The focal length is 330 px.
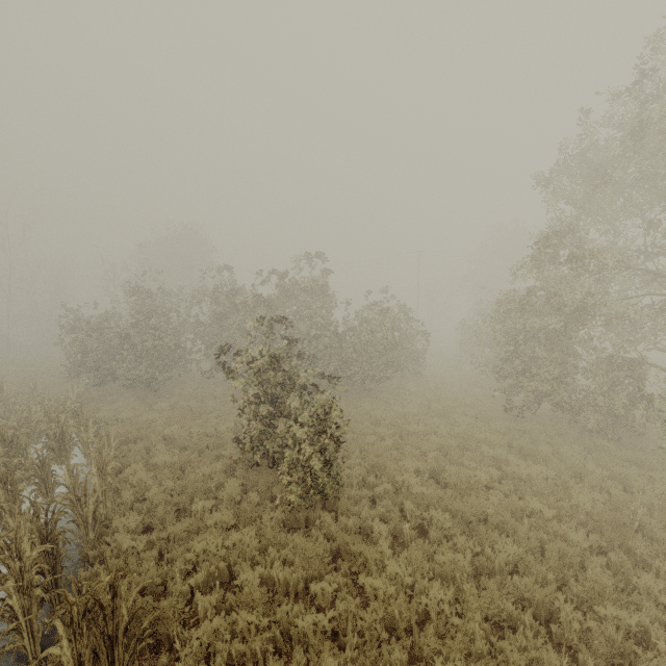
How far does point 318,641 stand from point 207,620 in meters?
1.64

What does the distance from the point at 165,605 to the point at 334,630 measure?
99.2 inches

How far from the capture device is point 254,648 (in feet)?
15.4

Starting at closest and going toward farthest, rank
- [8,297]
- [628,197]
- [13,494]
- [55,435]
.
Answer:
[13,494] < [55,435] < [628,197] < [8,297]

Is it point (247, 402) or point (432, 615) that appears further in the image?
point (247, 402)

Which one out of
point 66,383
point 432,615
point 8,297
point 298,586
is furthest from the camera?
point 8,297

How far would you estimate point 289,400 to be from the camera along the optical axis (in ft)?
27.3

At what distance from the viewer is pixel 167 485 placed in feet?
29.3

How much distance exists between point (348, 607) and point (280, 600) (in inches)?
49.6

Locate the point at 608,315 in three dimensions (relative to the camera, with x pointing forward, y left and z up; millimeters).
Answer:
(11250, -9299, 580)

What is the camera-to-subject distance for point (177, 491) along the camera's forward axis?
8.37 m

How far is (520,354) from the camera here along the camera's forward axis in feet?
44.6

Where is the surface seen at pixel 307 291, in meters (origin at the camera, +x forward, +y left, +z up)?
(17.95, 1.37, 2.22)

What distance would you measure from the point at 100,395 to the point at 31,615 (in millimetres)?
14220

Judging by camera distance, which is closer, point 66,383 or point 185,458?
point 185,458

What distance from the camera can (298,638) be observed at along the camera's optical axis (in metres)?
4.82

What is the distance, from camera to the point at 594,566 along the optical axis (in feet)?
19.9

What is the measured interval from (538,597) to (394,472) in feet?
13.7

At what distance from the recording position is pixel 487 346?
792 inches

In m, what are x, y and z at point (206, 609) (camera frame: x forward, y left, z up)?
(5.24, 1.99, -4.35)

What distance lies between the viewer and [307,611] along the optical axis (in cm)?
520

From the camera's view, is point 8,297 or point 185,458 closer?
point 185,458

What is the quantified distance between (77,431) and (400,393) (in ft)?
43.2
